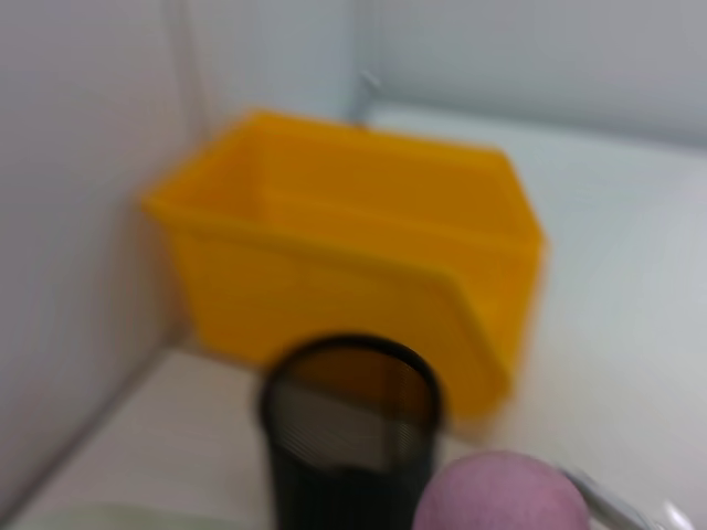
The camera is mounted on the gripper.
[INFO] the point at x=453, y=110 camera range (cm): 78.3
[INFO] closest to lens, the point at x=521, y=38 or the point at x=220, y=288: point at x=220, y=288
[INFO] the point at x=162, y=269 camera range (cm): 45.0
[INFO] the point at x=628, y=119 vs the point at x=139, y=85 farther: point at x=628, y=119
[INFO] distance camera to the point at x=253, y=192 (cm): 49.8
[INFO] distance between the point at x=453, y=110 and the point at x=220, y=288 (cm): 46.6
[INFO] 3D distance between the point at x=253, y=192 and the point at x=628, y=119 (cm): 45.8
